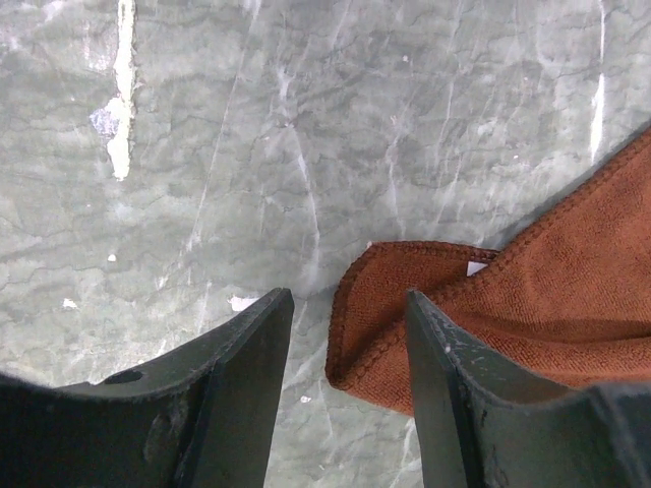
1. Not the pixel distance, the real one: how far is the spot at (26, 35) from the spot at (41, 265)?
76 mm
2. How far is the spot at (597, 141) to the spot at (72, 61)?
200 mm
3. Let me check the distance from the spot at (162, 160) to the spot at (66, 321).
69 mm
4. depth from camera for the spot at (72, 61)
152 mm
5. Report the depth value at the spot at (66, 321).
168 mm
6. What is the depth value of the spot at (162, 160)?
160 mm
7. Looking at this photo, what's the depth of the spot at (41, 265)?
163 mm
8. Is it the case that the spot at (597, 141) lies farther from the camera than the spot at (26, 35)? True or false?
True
